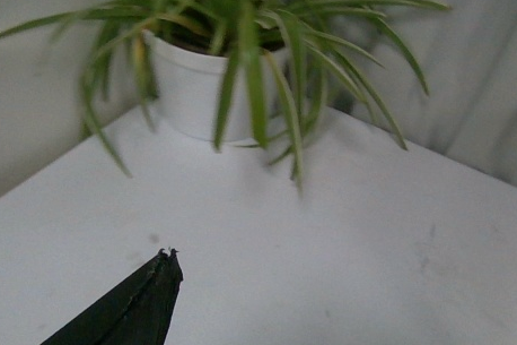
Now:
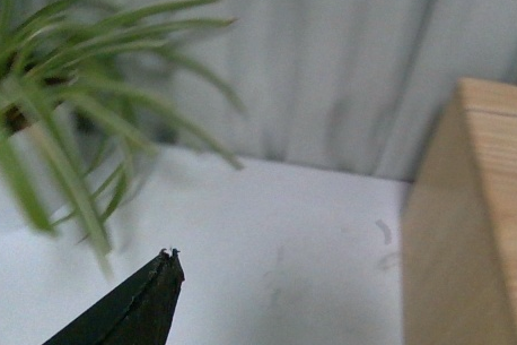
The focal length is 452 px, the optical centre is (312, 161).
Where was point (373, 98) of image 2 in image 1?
out of view
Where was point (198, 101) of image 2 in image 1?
[389, 76]
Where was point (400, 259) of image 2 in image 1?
out of view
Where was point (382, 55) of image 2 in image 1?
out of view
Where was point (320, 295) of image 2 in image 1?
[465, 277]
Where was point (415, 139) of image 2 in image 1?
out of view
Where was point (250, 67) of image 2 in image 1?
[449, 54]
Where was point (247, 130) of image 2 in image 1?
[423, 115]
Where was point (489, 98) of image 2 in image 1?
out of view
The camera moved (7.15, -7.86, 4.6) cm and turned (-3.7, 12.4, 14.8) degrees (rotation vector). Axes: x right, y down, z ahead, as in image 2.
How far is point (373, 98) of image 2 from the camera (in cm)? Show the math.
Match in image 1: out of view, so can't triangulate
Depth by eye ~ 49.1 cm
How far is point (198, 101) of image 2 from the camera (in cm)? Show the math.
Match in image 1: (389, 76)
Lens distortion: small
Corrected for the turn = (389, 76) rotated by (3.7, -12.4, -14.8) degrees = (264, 42)
Shift in x = 264 - 198 = 66 px
Pixels from centre = 264 - 312 = -48 px
Depth = (focal length * move right - pixels from centre * move ahead) / shift = (452 * 7.15 - (-48) * 4.6) / 66 = (3231.8 - (-220.8)) / 66 = 3452.6 / 66 = 52.3 cm
